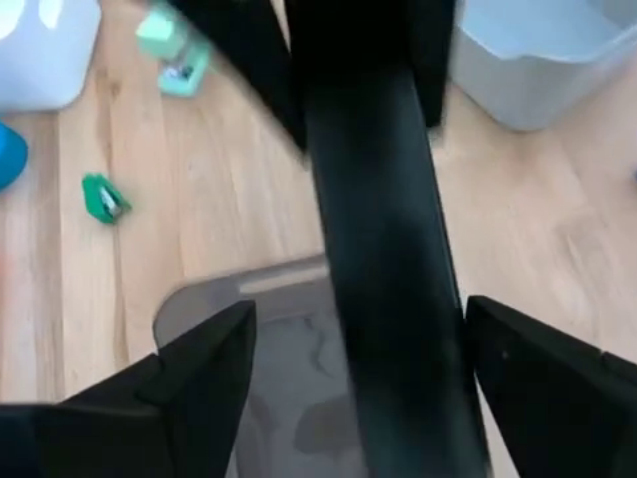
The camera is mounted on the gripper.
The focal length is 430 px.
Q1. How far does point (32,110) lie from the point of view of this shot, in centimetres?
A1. about 38.7 cm

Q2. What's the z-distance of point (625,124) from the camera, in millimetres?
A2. about 298 mm

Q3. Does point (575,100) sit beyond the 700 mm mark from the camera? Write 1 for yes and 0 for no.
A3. 0

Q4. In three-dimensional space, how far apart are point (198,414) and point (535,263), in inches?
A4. about 10.3 in

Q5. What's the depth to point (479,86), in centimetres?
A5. about 30.2 cm

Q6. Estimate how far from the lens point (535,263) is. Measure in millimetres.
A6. about 276 mm

